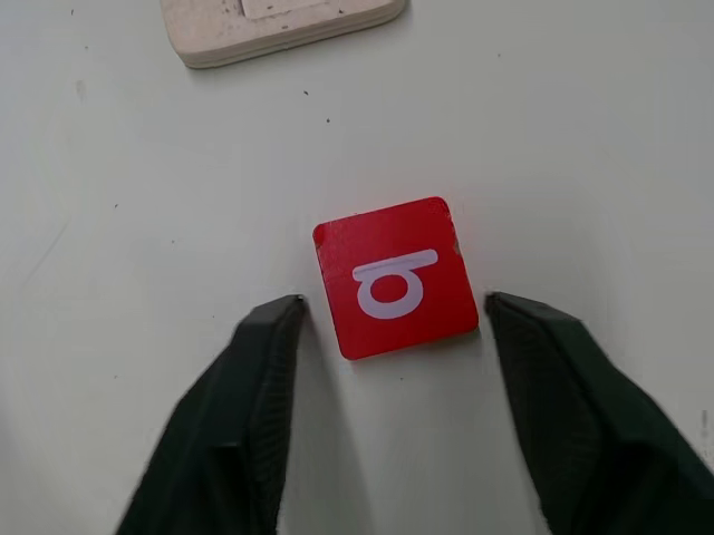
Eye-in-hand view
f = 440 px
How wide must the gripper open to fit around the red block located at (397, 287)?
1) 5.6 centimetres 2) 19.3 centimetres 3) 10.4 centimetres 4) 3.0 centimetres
4
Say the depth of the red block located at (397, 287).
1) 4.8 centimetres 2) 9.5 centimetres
2
